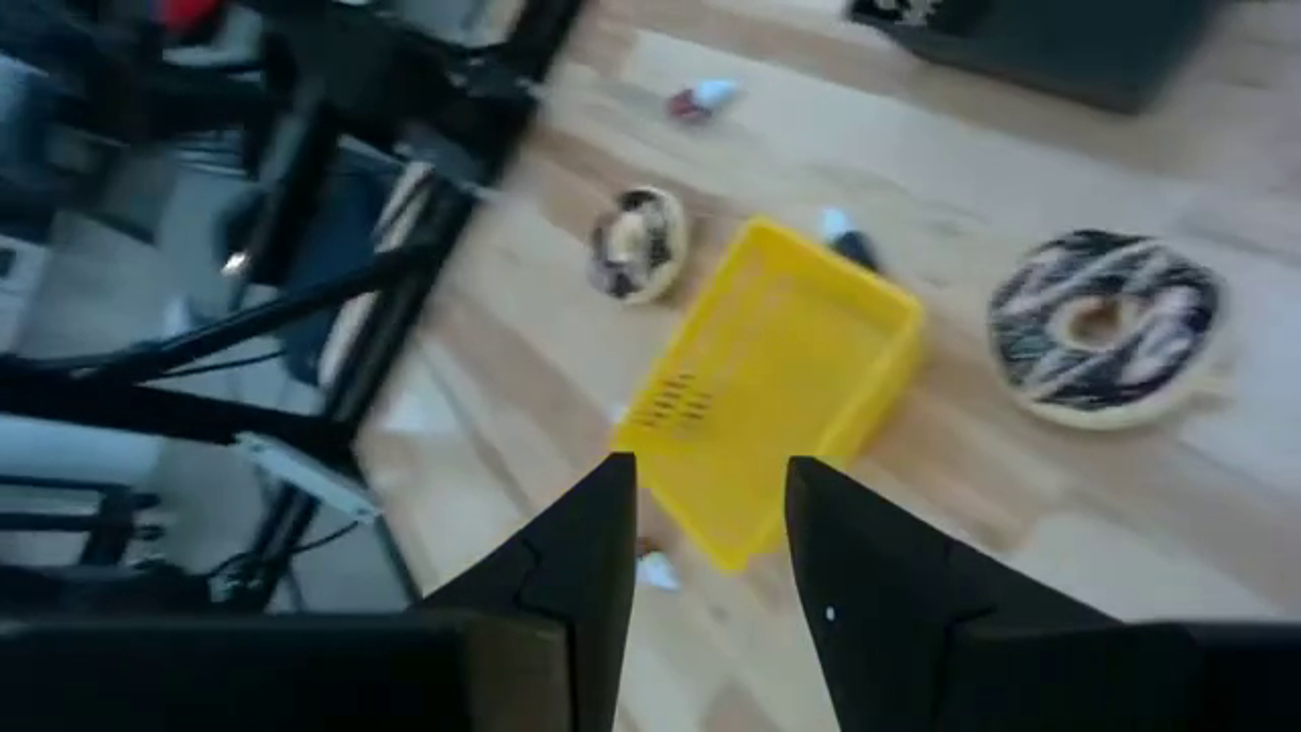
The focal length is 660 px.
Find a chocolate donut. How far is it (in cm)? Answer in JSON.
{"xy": [1094, 379], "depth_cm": 25.8}
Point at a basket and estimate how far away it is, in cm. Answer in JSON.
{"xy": [775, 385], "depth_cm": 38.4}
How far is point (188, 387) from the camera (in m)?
0.60
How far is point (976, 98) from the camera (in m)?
0.35
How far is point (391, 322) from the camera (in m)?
0.67
